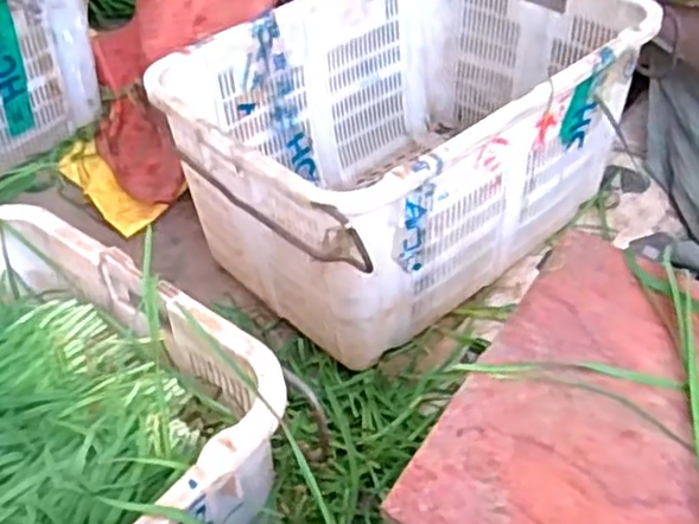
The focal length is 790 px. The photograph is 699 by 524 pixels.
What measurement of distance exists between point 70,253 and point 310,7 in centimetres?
67.7

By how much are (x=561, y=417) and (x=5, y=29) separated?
116.4cm

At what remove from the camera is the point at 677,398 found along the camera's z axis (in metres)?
0.685

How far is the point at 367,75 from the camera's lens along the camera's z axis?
5.017 ft

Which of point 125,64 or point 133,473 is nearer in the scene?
point 133,473

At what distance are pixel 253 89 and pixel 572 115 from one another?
20.37 inches

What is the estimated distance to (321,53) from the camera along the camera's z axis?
4.650ft

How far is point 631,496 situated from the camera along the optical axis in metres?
0.618

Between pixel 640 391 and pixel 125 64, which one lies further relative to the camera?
pixel 125 64

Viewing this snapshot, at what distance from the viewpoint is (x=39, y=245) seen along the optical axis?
901 mm

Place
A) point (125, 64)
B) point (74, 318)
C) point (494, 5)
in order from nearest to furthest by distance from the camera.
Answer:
point (74, 318)
point (494, 5)
point (125, 64)

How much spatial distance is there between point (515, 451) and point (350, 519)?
0.240 metres

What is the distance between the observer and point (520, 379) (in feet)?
2.264

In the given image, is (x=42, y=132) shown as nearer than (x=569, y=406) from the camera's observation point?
No

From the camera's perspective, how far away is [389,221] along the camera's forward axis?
0.993 metres

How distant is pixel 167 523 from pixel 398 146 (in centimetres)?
119.5

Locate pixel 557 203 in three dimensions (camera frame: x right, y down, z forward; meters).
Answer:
(0.344, -0.095, 1.322)

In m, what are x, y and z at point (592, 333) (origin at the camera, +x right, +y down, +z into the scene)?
(0.226, 0.068, 0.735)

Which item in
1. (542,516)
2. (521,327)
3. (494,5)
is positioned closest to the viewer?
(542,516)

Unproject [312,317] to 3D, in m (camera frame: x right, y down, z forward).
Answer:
(-0.054, 0.082, 1.153)

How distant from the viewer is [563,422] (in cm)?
66.5

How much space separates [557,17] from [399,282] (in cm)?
63.7

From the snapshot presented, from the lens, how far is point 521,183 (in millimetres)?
1189
